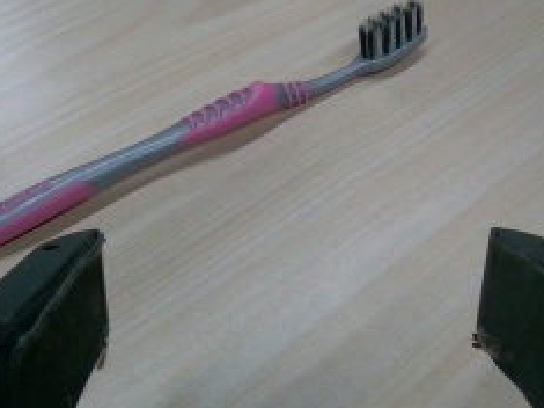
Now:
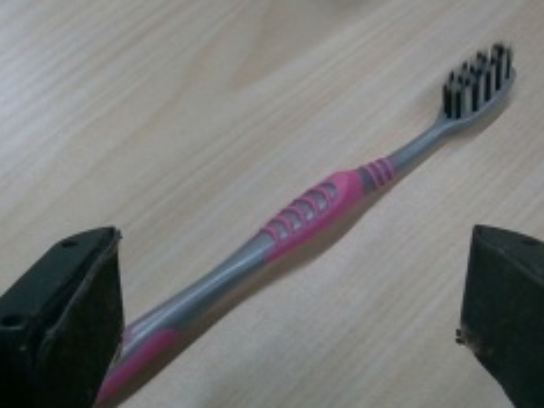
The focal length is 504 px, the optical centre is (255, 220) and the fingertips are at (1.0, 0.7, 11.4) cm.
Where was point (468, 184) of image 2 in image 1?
[372, 113]
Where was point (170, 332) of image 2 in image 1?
[89, 186]
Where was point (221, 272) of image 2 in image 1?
[140, 146]
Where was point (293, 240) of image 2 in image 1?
[207, 129]
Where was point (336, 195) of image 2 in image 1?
[252, 100]
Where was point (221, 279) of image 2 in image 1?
[140, 151]
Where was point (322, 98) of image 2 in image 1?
[262, 37]
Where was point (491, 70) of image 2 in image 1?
[401, 18]
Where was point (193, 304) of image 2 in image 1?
[112, 168]
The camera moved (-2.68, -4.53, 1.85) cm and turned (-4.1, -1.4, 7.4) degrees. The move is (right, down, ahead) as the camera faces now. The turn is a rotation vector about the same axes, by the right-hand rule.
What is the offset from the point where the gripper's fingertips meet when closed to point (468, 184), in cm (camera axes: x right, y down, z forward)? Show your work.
Match in image 1: (372, 113)
Lens distortion: small
With the camera's turn undone = (372, 113) rotated by (4.1, 1.4, -7.4) degrees = (370, 59)
Parallax in y = 59 − 184 = -125 px
Pixels from centre = 59 − 220 = -161 px
Depth = (focal length × move down − pixels from centre × move ahead) ÷ parallax = (504 × (-4.53) − (-161) × 1.85) ÷ (-125) = (-2283.12 − (-297.85)) ÷ (-125) = -1985.27 ÷ (-125) = 15.9 cm
Right of the camera = (x − centre x) × depth ÷ focal length = (468 − 255) × 15.9 ÷ 504 = 6.7 cm
Down from the camera = (y − centre y) × depth ÷ focal length = (184 − 220) × 15.9 ÷ 504 = -1.1 cm
From the fingertips = (right, down, depth) − fingertips = (6.7, -1.1, 15.9) − (1.0, 0.7, 11.4) = (5.7, -1.8, 4.5) cm
Would the fingertips close on that exact spot? no
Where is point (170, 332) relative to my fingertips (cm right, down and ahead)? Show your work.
Match in image 1: (89, 186)
Lens distortion: small
With the camera's turn undone = (89, 186) rotated by (4.1, 1.4, -7.4) degrees = (96, 171)
Parallax in y = 171 − 332 = -161 px
Pixels from centre = 171 − 220 = -49 px
Depth = (focal length × move down − pixels from centre × move ahead) ÷ parallax = (504 × (-4.53) − (-49) × 1.85) ÷ (-161) = (-2283.12 − (-90.65)) ÷ (-161) = -2192.47 ÷ (-161) = 13.6 cm
Right of the camera = (x − centre x) × depth ÷ focal length = (170 − 255) × 13.6 ÷ 504 = -2.3 cm
Down from the camera = (y − centre y) × depth ÷ focal length = (332 − 220) × 13.6 ÷ 504 = 3.0 cm
From the fingertips = (right, down, depth) − fingertips = (-2.3, 3.0, 13.6) − (1.0, 0.7, 11.4) = (-3.3, 2.3, 2.2) cm
Would the fingertips close on that exact spot? no
